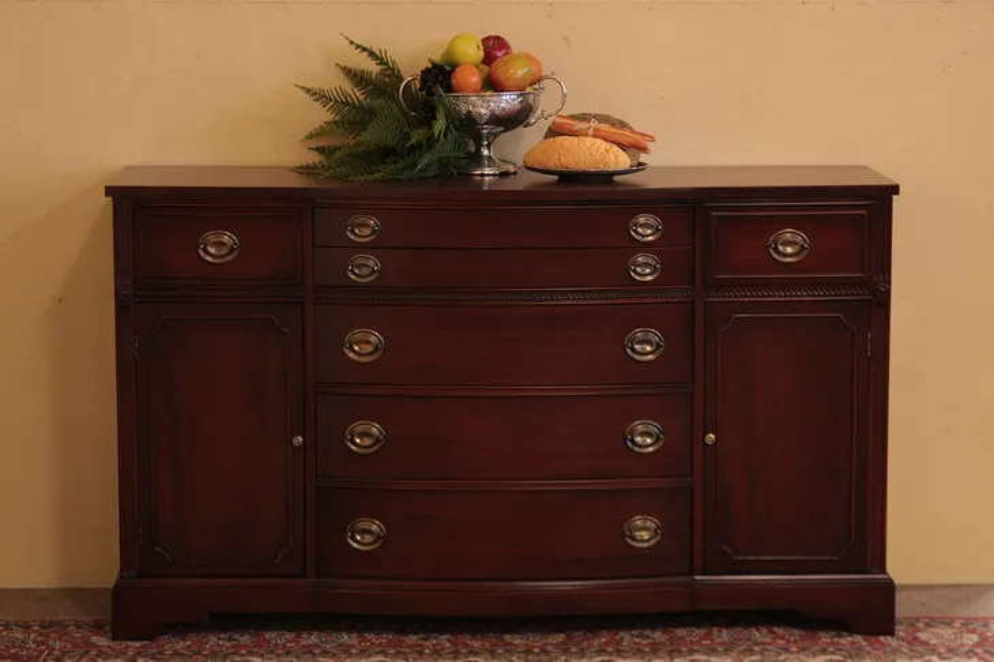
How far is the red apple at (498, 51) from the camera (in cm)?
319.1
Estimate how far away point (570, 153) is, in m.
3.102
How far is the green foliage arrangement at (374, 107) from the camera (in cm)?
317.8
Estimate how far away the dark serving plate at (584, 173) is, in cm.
311.5
